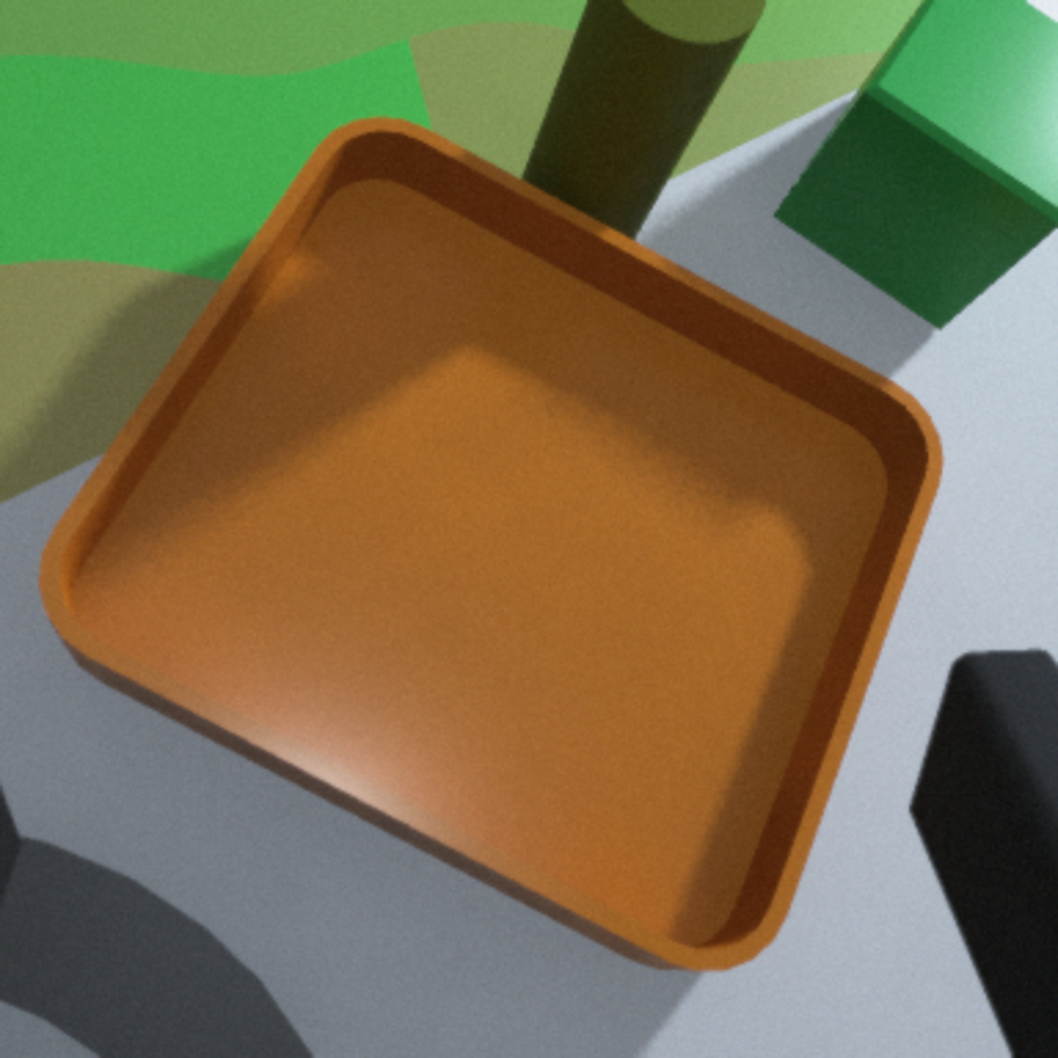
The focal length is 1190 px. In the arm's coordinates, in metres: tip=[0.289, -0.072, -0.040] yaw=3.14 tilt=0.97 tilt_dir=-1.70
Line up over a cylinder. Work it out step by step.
Cylinder: pixel (635, 100)
Where the gripper would land if lowered straight down: (400, 811)
Gap right in the picture: about 0.028 m
Gap up in the picture: about 0.085 m
Picture right, in the arm's axes = (cos(yaw), sin(yaw)) = (cos(3.14), sin(3.14)) = (-1.000, 0.002)
Picture up, in the arm's axes = (-sin(yaw), cos(yaw)) = (-0.002, -1.000)
Move = gap right * picture right + gap up * picture up = 0.028 * (-1.000, 0.002) + 0.085 * (-0.002, -1.000) = (-0.028, -0.085) m
New position = tip + move = (0.289, -0.072) + (-0.028, -0.085) = (0.261, -0.157) m
Distance to move = sqrt((-0.028)^2 + (-0.085)^2) = 0.089 m
Lined up before moving (within 0.02 m)? 0.089 >= 0.02, so no
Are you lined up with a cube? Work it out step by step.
Cube: pixel (957, 152)
Where the gripper would land if lowered straight down: (400, 811)
Gap right in the picture: about 0.078 m
Gap up in the picture: about 0.087 m
Picture right, in the arm's axes = (cos(yaw), sin(yaw)) = (cos(3.14), sin(3.14)) = (-1.000, 0.002)
Picture up, in the arm's axes = (-sin(yaw), cos(yaw)) = (-0.002, -1.000)
Move = gap right * picture right + gap up * picture up = 0.078 * (-1.000, 0.002) + 0.087 * (-0.002, -1.000) = (-0.078, -0.087) m
New position = tip + move = (0.289, -0.072) + (-0.078, -0.087) = (0.211, -0.159) m
Distance to move = sqrt((-0.078)^2 + (-0.087)^2) = 0.117 m
Lined up (within 0.02 m)? 0.117 >= 0.02, so no
